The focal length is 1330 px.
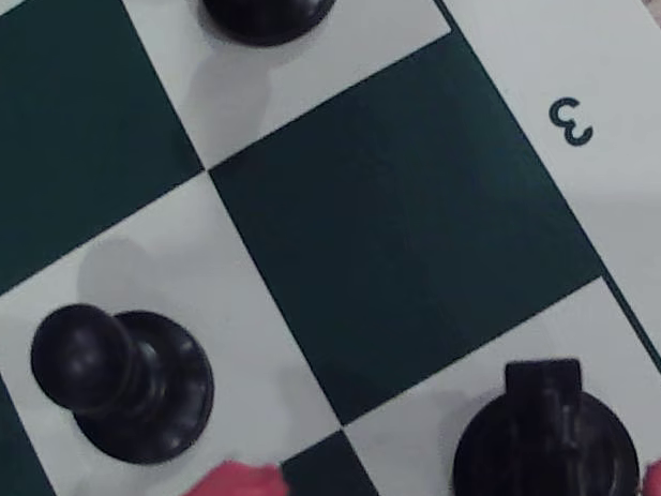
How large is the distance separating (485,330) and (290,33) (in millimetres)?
46

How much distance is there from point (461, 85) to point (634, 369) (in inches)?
1.67

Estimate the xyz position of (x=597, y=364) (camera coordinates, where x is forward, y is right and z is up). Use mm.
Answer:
(157, 32, -14)

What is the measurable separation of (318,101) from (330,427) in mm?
42

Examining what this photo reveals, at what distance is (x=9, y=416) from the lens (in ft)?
0.550

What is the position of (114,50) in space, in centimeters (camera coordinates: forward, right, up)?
(17.7, -3.0, 2.7)

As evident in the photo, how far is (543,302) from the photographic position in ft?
0.524

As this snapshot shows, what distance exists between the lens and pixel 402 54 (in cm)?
17.0

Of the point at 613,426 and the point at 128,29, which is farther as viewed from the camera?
the point at 128,29

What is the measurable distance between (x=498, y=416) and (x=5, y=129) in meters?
0.079

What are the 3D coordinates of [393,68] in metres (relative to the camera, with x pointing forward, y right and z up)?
(0.170, 0.008, 0.023)

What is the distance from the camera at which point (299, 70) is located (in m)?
0.172

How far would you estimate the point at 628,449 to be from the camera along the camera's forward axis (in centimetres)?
14.9

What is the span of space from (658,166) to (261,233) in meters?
0.050

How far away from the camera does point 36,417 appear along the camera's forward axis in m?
0.167

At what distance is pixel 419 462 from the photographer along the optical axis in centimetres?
15.7

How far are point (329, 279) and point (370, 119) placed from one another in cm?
2.1

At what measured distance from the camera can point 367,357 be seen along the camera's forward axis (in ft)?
0.530

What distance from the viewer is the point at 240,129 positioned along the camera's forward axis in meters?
0.171
